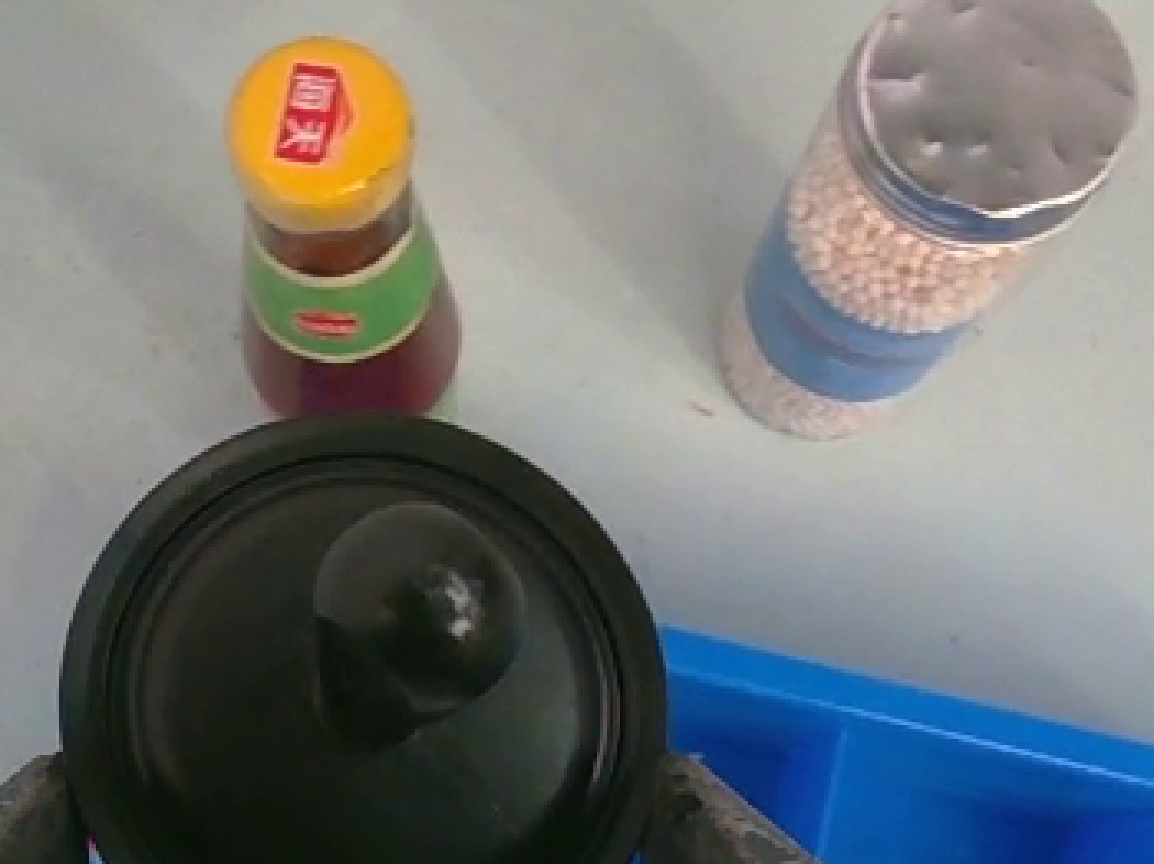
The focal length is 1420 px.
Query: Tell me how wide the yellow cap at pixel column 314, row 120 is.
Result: about 3 cm
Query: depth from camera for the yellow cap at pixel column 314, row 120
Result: about 25 cm
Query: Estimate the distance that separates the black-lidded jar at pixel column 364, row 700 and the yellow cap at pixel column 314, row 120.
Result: about 16 cm
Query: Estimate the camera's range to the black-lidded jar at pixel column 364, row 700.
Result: about 12 cm
